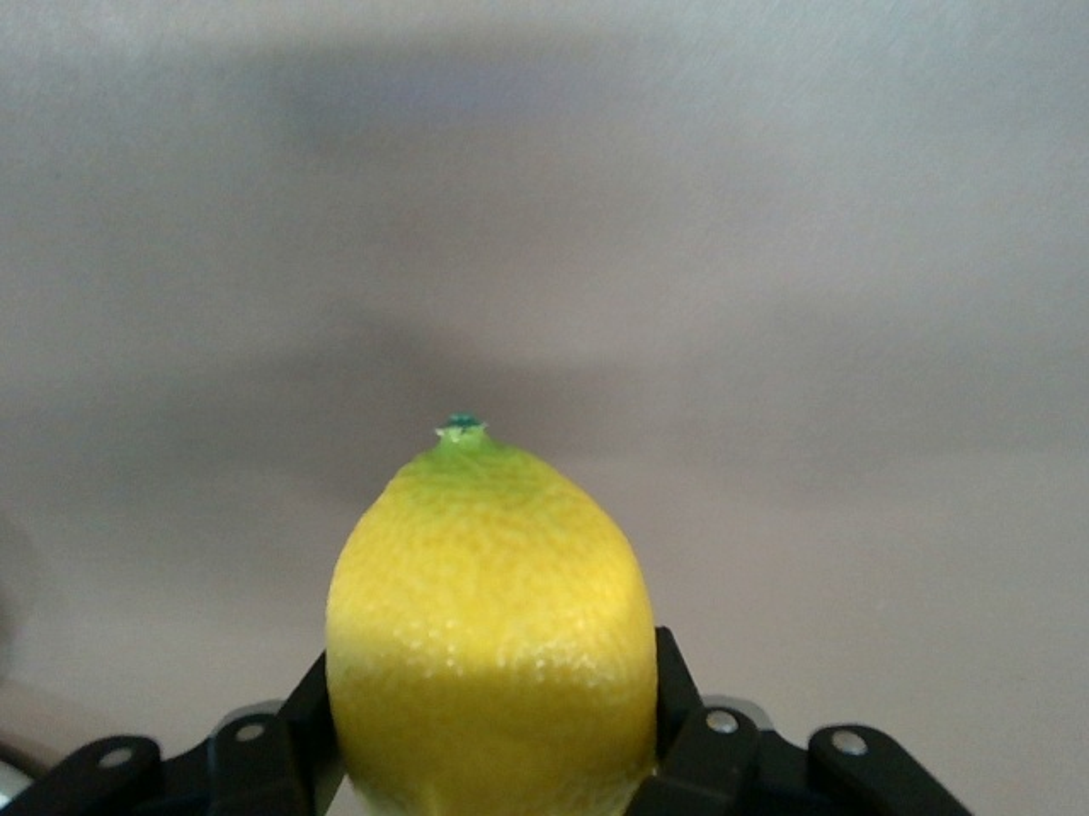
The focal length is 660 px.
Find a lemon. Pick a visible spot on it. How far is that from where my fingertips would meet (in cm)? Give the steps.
Where the fingertips would meet: pixel (505, 650), depth ≈ 16.4 cm
Lemon: pixel (489, 621), depth ≈ 10.6 cm
Forward = object depth − fingertip depth = 10.6 − 16.4 = -5.8 cm
Right of the fingertips ≈ 0.1 cm
Down from the fingertips ≈ -2.6 cm
Straight-line distance = √(forward² + right² + down²) = √((-5.8)² + 0.1² + (-2.6)²) = 6.4 cm
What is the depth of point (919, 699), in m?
0.302
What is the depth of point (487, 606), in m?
0.106
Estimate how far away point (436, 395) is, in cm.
24.2
